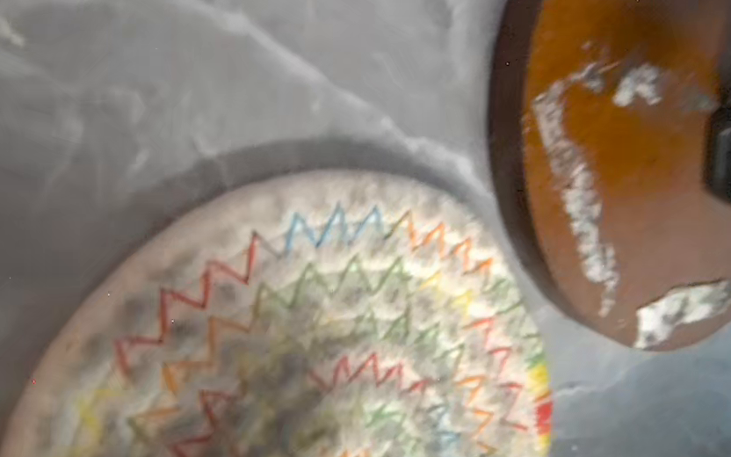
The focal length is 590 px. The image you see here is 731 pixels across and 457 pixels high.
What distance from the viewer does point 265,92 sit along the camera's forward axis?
0.098 metres

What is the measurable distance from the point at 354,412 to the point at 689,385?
0.111 metres

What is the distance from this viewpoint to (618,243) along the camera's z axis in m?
0.128

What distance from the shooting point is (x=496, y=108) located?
117mm

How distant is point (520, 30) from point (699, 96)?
5.2 centimetres

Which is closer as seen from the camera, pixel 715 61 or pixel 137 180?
pixel 137 180

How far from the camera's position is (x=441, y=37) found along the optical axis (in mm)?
111

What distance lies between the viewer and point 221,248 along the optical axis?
0.094 m

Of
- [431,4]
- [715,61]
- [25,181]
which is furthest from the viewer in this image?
[715,61]

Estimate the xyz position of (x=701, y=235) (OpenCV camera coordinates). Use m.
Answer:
(0.082, 0.001, 0.141)

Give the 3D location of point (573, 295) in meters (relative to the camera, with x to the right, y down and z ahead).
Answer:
(0.044, 0.013, 0.125)

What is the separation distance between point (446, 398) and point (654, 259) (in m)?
0.058

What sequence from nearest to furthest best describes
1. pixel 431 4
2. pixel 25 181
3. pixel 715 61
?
pixel 25 181, pixel 431 4, pixel 715 61

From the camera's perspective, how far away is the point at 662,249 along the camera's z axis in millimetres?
135

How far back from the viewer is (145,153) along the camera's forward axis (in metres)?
0.093

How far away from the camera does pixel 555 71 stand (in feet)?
0.367

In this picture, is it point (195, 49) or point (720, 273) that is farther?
point (720, 273)

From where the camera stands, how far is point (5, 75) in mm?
84

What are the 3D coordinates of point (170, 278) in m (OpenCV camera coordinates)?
(-0.029, 0.007, 0.092)

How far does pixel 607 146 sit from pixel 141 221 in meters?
0.091

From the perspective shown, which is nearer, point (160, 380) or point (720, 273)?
point (160, 380)

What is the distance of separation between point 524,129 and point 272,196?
50 mm
